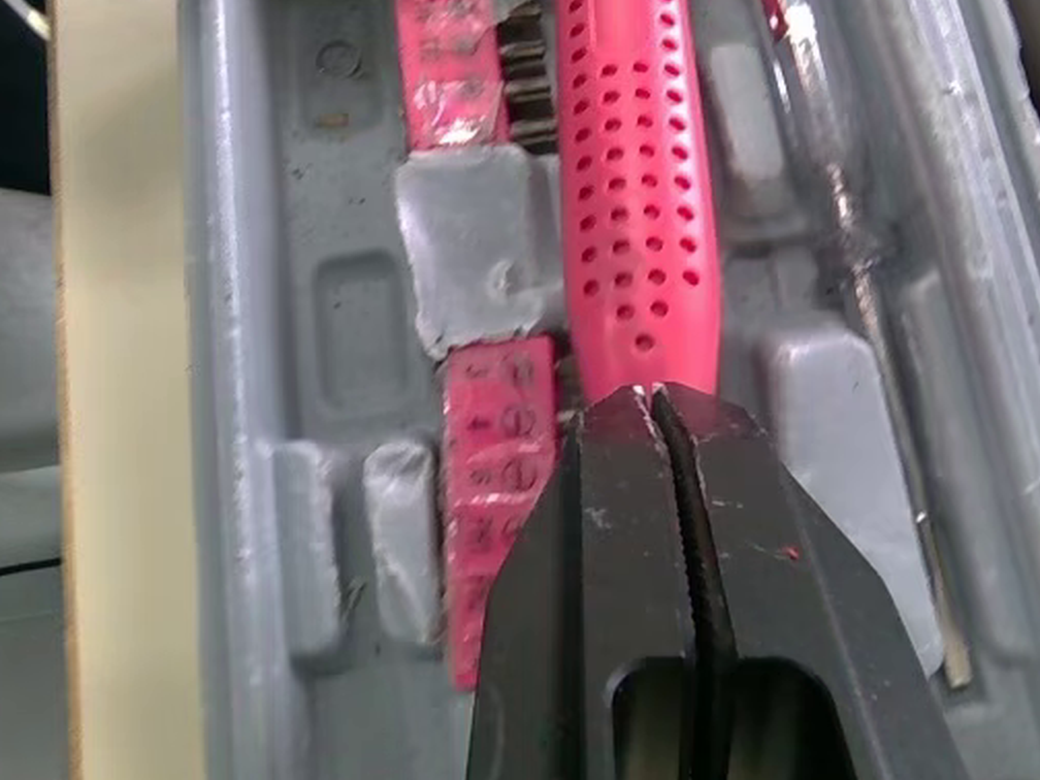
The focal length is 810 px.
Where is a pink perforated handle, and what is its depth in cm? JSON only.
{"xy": [636, 188], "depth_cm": 11.3}
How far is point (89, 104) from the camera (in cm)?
15.5
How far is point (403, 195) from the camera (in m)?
0.12
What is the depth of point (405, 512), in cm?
11.3
